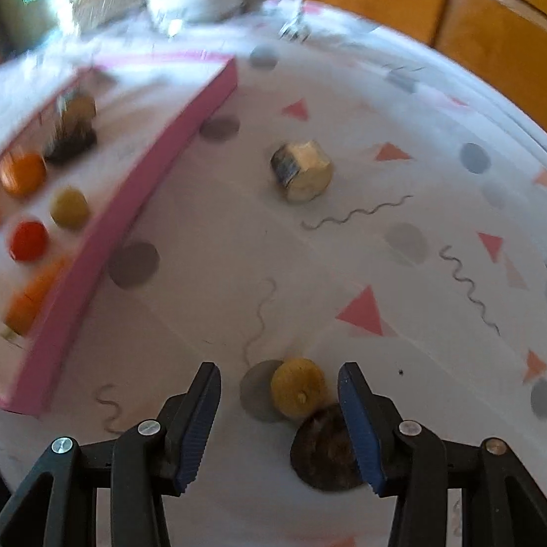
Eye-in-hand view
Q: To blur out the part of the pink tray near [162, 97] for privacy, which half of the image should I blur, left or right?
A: left
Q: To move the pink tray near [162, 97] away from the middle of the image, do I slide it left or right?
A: left
